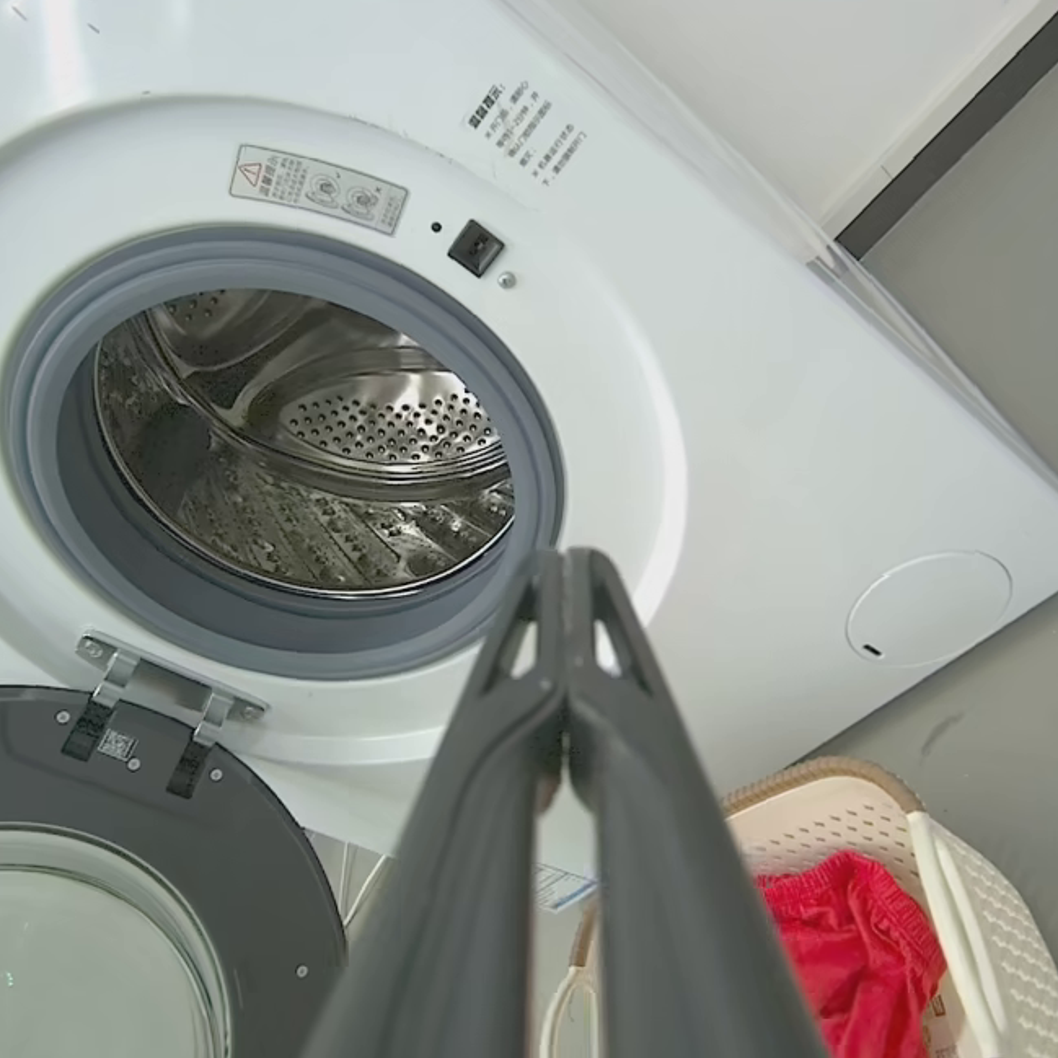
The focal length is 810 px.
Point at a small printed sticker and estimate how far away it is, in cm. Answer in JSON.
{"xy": [307, 183], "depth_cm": 39.6}
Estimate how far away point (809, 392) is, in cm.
45.3
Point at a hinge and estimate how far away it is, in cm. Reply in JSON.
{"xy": [147, 685], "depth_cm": 60.7}
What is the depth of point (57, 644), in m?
0.598
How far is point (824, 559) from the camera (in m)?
0.533
